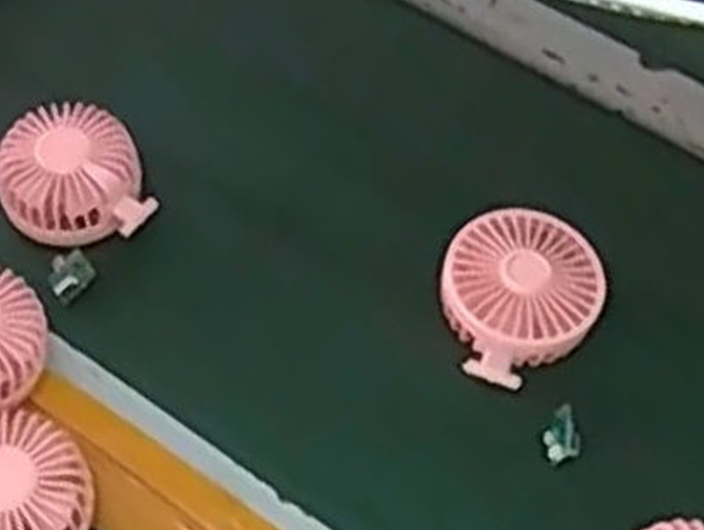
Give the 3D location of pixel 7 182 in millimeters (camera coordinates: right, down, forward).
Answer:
(-215, -51, 787)

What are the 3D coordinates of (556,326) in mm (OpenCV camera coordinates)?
(115, 35, 761)

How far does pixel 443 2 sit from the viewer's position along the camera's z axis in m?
0.932

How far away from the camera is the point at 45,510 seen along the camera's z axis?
0.667 meters

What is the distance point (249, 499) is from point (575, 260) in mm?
232

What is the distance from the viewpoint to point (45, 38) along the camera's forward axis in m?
0.993

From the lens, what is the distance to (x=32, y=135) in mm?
792

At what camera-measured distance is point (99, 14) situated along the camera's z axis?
1.005 m

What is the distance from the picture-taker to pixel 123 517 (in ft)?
2.296

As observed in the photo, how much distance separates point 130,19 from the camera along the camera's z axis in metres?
1.021

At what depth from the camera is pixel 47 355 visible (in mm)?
745

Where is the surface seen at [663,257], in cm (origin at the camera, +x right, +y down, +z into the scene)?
(19.9, -0.6, 87.1)

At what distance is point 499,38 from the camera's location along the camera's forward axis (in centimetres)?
92.9
